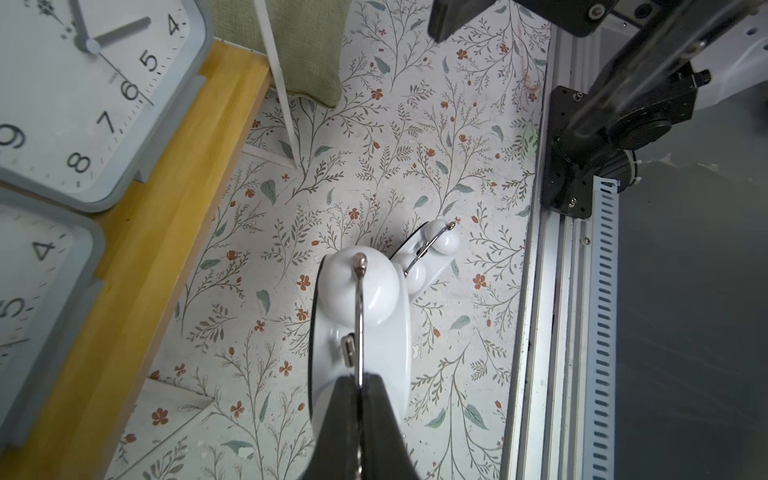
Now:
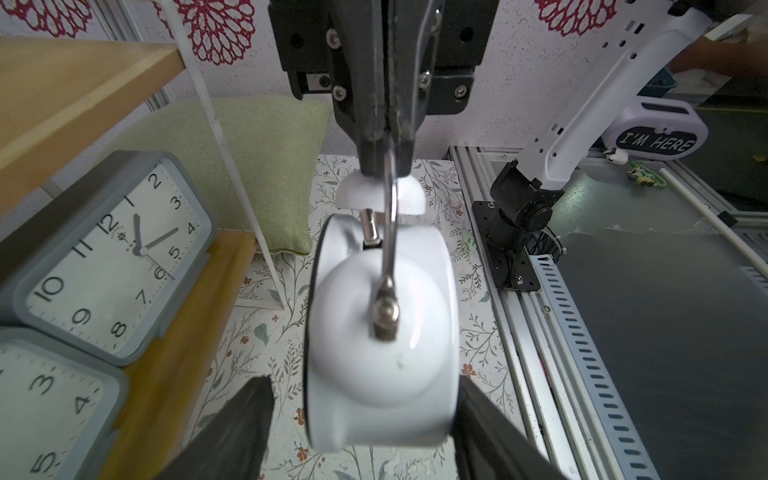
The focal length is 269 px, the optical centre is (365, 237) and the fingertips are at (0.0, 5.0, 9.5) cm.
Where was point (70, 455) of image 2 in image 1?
[44, 301]
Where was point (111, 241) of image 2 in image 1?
[27, 11]
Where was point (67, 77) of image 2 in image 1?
out of view
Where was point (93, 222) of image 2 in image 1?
out of view
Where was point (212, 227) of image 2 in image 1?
[206, 33]
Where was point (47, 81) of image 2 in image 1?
out of view
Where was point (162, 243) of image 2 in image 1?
[126, 41]
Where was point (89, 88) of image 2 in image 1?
out of view
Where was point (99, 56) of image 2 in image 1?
out of view
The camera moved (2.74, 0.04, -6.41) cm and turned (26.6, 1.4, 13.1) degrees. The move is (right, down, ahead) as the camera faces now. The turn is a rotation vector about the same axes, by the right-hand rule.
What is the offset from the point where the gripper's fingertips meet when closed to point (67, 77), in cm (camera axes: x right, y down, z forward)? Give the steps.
Match in image 1: out of view, so can't triangulate
Estimated depth ≈ 13.7 cm
Right of the camera ≈ -15.3 cm
Down from the camera ≈ -7.7 cm
From the fingertips = (right, down, depth) − fingertips = (-15.3, -7.7, 13.7) − (0.0, 5.0, 9.5) = (-15.3, -12.7, 4.2) cm
Between the fingers? no
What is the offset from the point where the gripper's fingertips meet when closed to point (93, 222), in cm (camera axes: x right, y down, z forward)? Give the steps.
Match in image 1: out of view, so can't triangulate
Estimated depth ≈ 17.6 cm
Right of the camera = (x − centre x) × depth ÷ focal length = (93 − 365) × 17.6 ÷ 269 = -17.8 cm
Down from the camera = (y − centre y) × depth ÷ focal length = (222 − 237) × 17.6 ÷ 269 = -1.0 cm
From the fingertips = (right, down, depth) − fingertips = (-17.8, -1.0, 17.6) − (0.0, 5.0, 9.5) = (-17.8, -6.0, 8.1) cm
Between the fingers? no
